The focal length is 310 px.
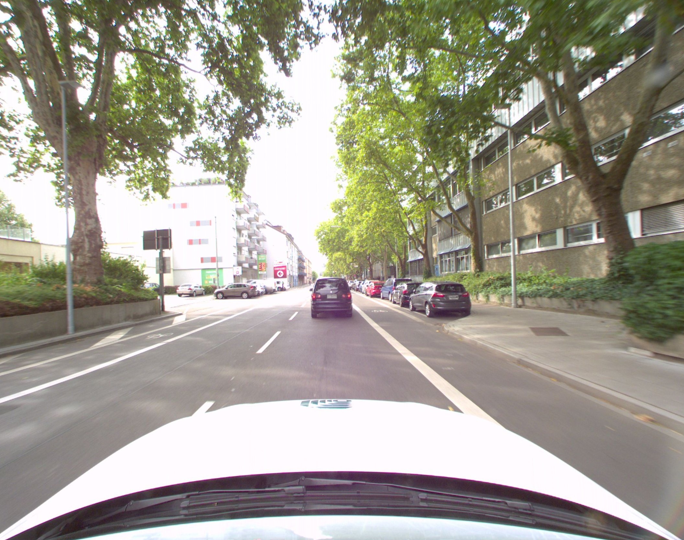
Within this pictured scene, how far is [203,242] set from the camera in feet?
154

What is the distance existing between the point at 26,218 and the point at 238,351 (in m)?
43.1

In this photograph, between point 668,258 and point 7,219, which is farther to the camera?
point 7,219

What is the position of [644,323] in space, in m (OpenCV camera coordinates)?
(4.96, 0.89, 5.50)

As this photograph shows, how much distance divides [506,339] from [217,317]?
12177mm

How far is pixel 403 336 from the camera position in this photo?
8.70m

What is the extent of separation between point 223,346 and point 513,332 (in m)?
7.39

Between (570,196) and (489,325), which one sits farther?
(570,196)

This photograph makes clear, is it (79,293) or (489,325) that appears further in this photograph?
(79,293)

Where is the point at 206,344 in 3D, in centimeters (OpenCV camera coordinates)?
(-362, 195, 801)

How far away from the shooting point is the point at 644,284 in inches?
222

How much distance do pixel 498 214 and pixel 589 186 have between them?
602 inches

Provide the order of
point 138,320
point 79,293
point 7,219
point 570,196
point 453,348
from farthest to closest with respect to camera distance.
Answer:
point 7,219 → point 570,196 → point 138,320 → point 79,293 → point 453,348

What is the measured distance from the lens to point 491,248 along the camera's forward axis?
27669 mm

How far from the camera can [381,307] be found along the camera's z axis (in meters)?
17.7

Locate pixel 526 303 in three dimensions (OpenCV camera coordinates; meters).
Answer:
(7.61, 1.42, 13.52)

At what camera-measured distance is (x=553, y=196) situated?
780 inches

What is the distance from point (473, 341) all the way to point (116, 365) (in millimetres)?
7971

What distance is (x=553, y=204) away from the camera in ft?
64.8

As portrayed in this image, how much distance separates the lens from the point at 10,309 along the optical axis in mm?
8552

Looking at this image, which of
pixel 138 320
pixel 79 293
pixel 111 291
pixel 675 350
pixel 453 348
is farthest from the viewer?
pixel 138 320

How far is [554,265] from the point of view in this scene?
1973cm

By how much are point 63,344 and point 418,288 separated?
45.3 feet
